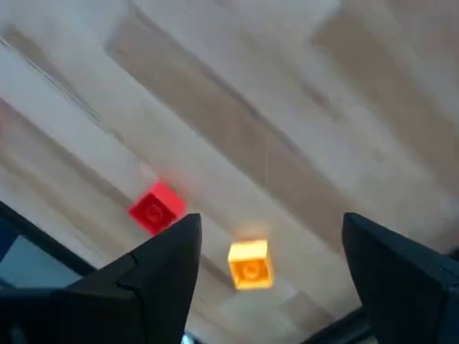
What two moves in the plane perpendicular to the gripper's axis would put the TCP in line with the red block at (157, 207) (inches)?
left by 3.2 inches, then down by 2.3 inches
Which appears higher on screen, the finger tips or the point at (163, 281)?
the finger tips
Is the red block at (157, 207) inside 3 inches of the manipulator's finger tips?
no
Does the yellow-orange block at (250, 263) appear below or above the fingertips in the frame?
below
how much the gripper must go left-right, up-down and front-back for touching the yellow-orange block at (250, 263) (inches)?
left by 0.3 inches, then down by 4.1 inches, then forward by 4.6 inches
